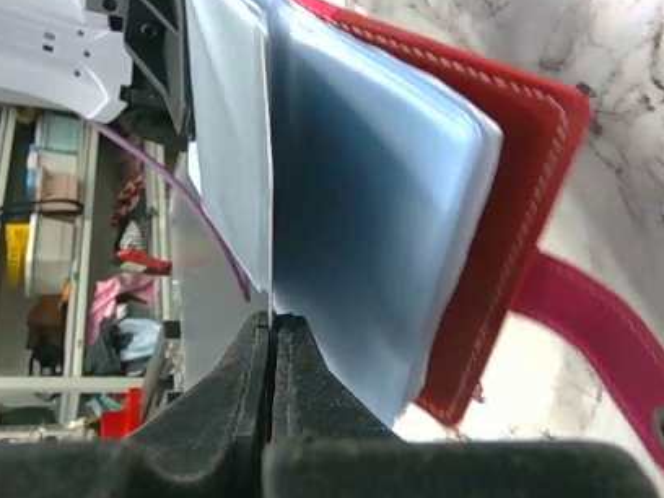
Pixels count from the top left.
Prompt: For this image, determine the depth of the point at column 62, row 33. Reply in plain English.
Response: Roughly 464 millimetres from the viewpoint.

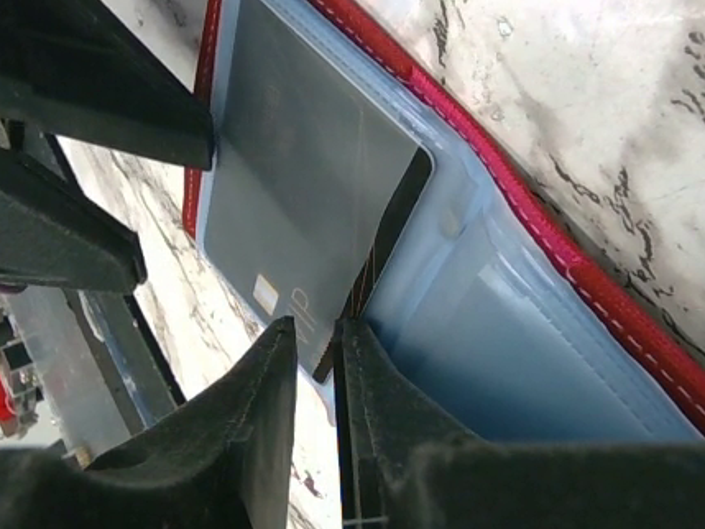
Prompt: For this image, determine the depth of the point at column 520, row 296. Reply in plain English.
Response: Roughly 102 millimetres from the viewpoint.

